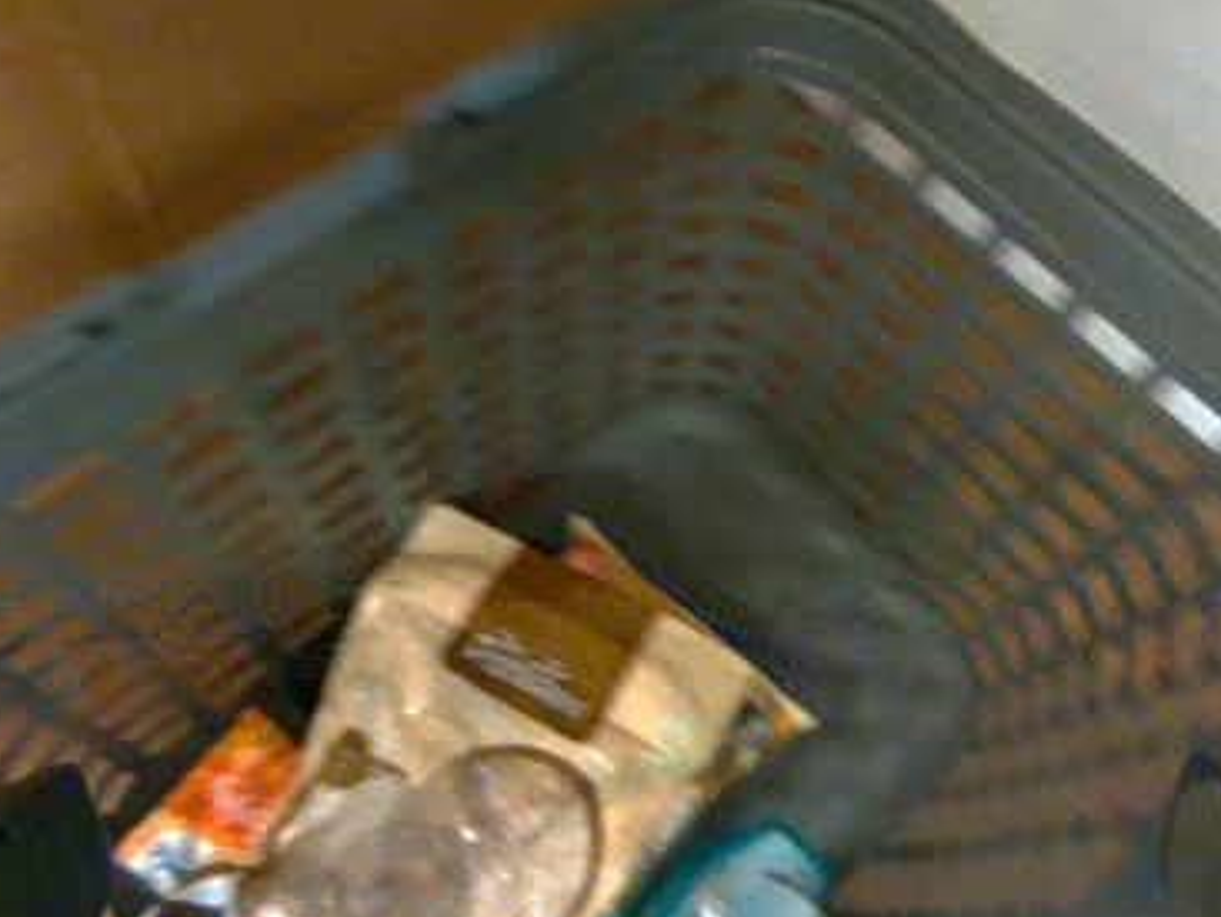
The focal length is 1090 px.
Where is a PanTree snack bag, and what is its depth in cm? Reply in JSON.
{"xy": [542, 718], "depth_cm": 42.8}
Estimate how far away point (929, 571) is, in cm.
51.1
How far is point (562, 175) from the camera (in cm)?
35.9
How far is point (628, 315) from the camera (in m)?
0.467
